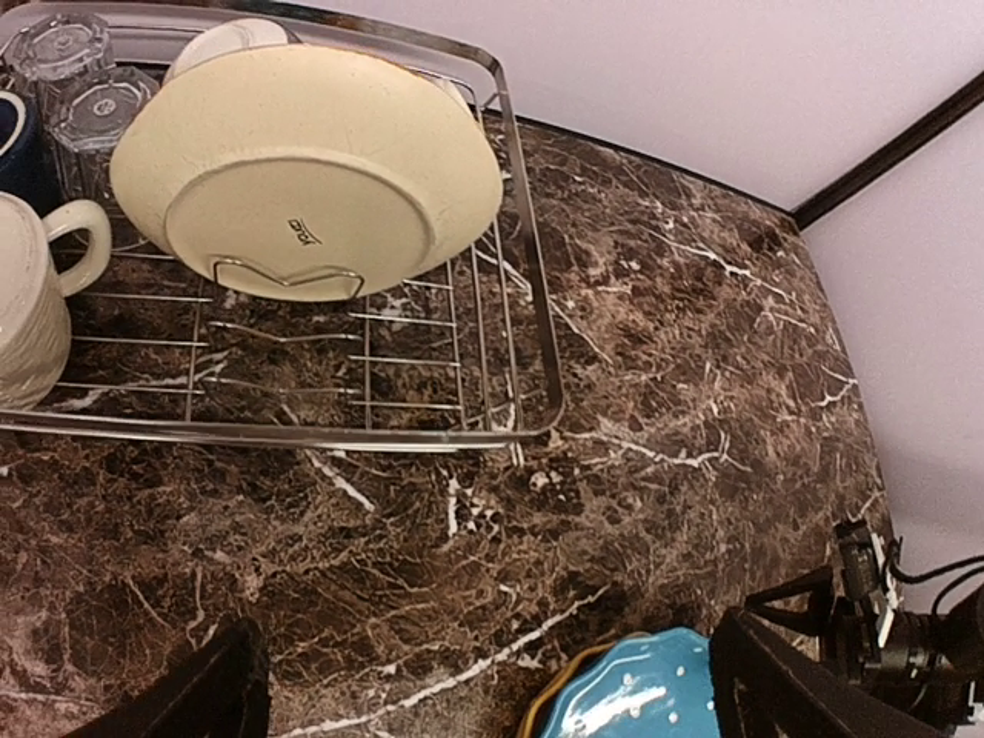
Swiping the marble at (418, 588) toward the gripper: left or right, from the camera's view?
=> right
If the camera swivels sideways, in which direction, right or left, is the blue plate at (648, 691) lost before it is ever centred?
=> left
